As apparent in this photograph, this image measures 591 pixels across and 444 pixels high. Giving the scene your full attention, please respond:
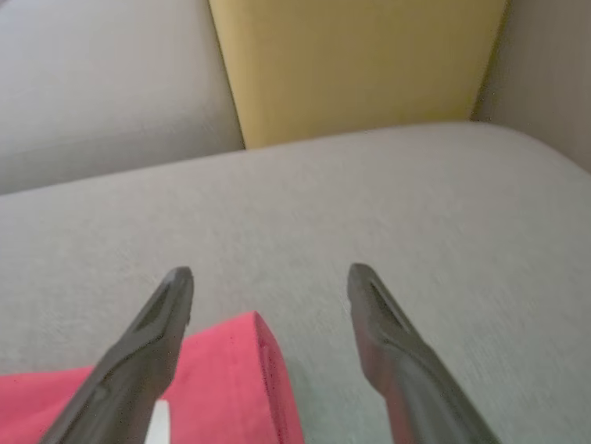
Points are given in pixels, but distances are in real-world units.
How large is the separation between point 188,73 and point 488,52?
1.320ft

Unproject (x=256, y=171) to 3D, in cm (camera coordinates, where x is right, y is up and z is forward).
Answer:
(-3.6, 4.6, 35.3)

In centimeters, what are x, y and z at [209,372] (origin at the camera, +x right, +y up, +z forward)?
(-4.1, -7.1, 17.6)

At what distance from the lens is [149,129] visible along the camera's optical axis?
0.501m

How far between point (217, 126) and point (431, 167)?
12.34 inches

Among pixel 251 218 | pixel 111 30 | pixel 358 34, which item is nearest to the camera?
pixel 251 218

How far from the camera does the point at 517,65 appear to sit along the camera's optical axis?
470 millimetres

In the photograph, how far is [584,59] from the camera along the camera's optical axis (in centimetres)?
39.4

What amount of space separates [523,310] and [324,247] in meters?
0.125

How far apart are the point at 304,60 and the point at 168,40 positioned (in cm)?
36.4

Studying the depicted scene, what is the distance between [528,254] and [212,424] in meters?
0.231

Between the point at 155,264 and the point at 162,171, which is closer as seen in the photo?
the point at 155,264

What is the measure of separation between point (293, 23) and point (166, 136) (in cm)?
21.8

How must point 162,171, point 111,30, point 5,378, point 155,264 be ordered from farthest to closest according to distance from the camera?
point 111,30 > point 162,171 > point 155,264 > point 5,378

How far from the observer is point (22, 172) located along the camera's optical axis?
47.5cm

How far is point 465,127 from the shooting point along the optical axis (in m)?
0.429

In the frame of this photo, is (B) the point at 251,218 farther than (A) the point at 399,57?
No

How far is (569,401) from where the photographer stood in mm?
196

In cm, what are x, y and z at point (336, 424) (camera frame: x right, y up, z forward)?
(2.0, -9.9, 18.4)

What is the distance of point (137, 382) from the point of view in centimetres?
7.1

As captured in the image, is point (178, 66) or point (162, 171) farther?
point (178, 66)

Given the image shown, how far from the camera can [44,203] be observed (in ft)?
1.080

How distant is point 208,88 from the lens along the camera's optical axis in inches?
22.50
